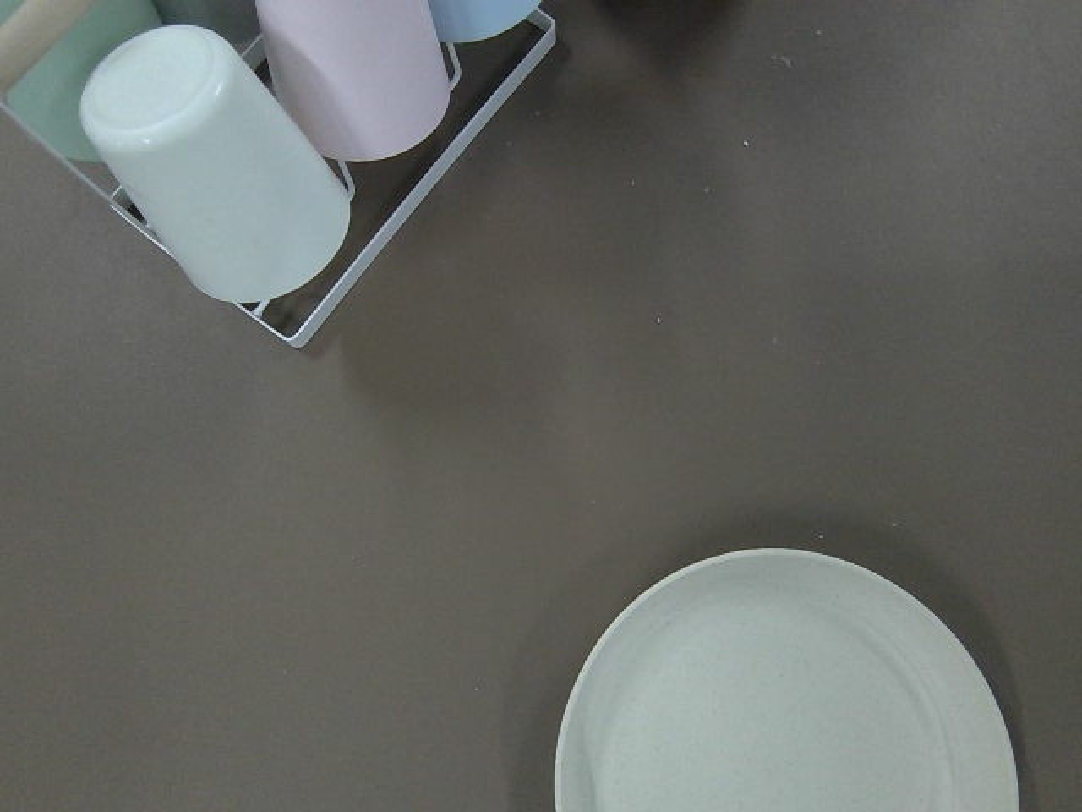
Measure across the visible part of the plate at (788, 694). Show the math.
Real span: about 18.4 cm
Edges: (577, 680), (986, 680)
Span in pixels = 986 - 577 = 409 px
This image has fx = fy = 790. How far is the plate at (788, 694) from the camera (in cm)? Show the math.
Distance = focal length * real span / span in pixels = 790 * 18.4 / 409 = 35.5 cm
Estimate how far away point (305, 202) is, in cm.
30.6
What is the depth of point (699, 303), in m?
0.409
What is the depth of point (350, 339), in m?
0.412
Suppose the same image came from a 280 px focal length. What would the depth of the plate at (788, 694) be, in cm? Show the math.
Distance = focal length * real span / span in pixels = 280 * 18.4 / 409 = 12.6 cm
